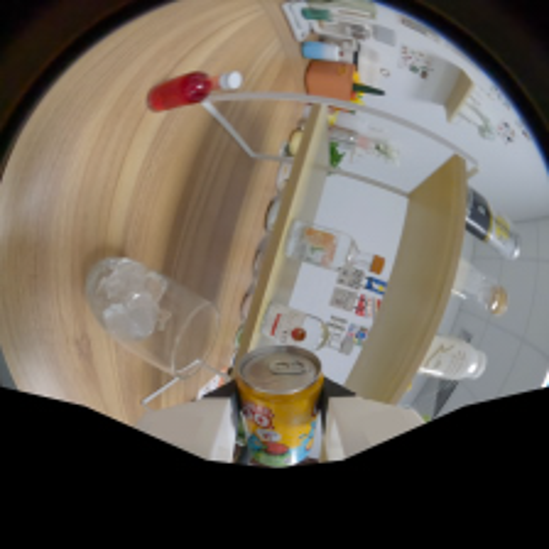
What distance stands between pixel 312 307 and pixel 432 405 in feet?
5.75

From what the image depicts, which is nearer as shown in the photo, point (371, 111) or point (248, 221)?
point (371, 111)

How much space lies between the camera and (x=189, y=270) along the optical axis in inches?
13.17

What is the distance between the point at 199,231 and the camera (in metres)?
0.33

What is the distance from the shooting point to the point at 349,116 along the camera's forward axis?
51.9 centimetres

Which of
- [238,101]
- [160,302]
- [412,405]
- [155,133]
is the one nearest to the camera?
[160,302]

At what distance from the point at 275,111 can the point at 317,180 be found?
0.29 m

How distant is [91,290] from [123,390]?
7.57 inches

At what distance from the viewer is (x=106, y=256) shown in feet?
0.55

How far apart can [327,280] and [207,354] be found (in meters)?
1.89

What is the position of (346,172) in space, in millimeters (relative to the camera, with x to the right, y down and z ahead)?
(131, -187, 341)

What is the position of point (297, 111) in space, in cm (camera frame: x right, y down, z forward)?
(7.2, -51.1, 51.4)

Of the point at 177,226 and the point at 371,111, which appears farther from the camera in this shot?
the point at 177,226

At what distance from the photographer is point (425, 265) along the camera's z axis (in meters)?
0.21

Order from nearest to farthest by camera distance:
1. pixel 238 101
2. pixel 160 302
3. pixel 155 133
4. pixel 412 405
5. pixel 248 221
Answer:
pixel 160 302 < pixel 155 133 < pixel 238 101 < pixel 248 221 < pixel 412 405

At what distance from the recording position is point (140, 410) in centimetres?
26.3

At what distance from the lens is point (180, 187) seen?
0.24 meters

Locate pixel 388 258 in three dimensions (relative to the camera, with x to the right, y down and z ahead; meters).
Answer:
(1.071, -0.164, 1.815)

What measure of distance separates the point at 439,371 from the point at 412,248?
0.17 meters

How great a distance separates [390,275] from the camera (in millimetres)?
336

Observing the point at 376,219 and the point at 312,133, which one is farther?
the point at 376,219

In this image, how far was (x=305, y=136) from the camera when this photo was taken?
170mm

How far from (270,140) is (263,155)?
0.10 meters
